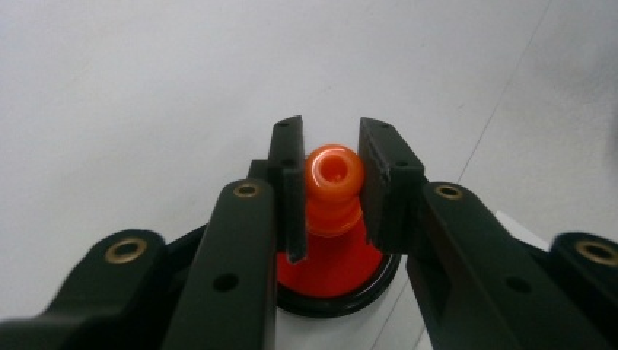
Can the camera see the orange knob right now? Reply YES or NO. YES
